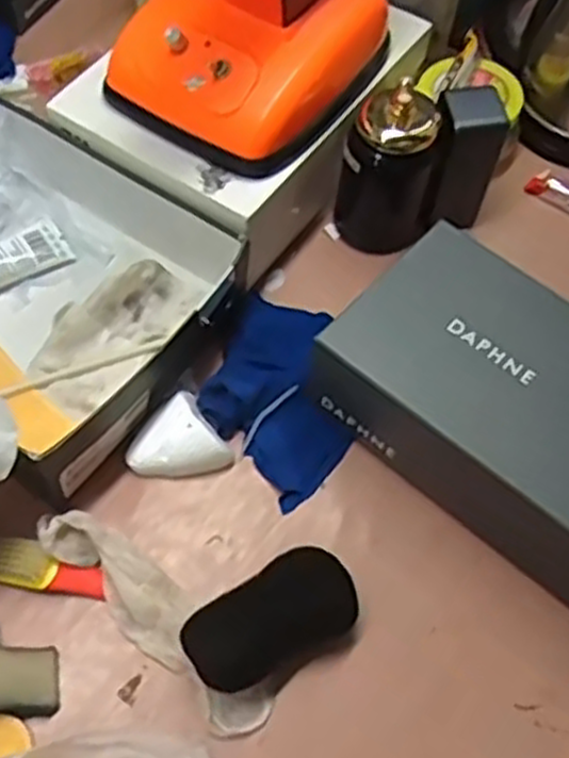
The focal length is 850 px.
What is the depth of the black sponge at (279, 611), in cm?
61.3
